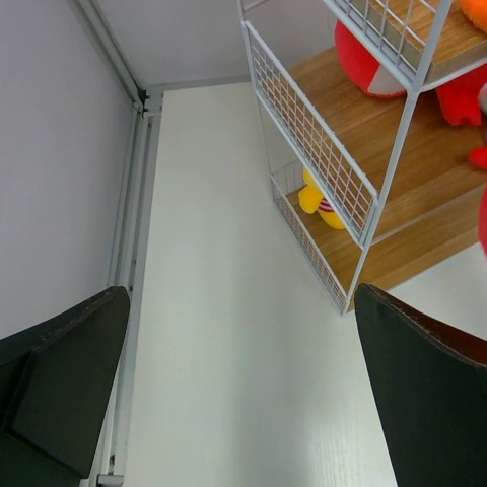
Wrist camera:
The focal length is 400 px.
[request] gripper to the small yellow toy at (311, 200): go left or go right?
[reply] My answer: right.
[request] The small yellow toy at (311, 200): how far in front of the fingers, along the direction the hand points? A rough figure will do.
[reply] 28cm along the approach axis.
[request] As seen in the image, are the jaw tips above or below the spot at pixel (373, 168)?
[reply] The jaw tips appear below the spot at pixel (373, 168) in the image.
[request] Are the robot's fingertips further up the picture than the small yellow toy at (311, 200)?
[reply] No.
